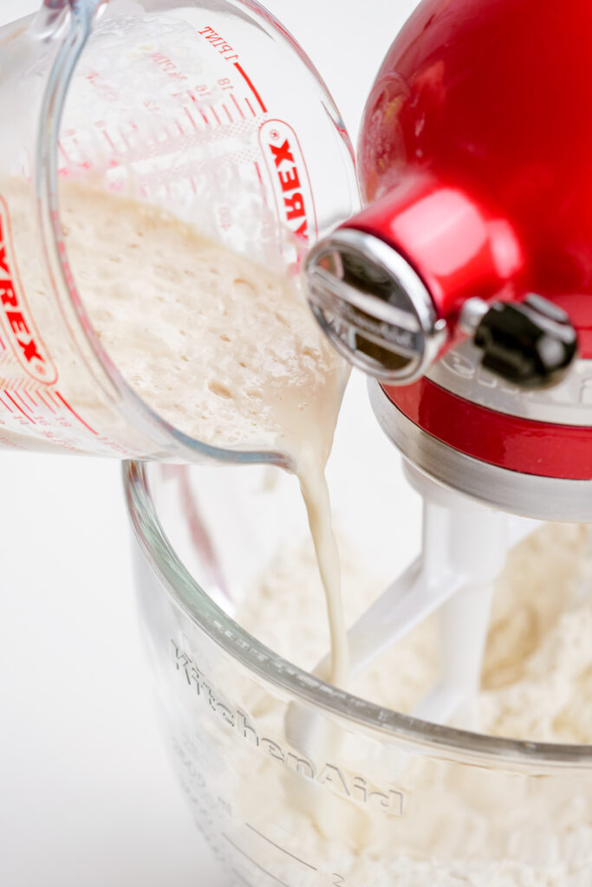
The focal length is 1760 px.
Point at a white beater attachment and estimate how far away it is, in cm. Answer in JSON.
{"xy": [446, 592], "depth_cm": 53.1}
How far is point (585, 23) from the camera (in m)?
0.39
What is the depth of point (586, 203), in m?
0.39
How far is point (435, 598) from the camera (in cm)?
53.2
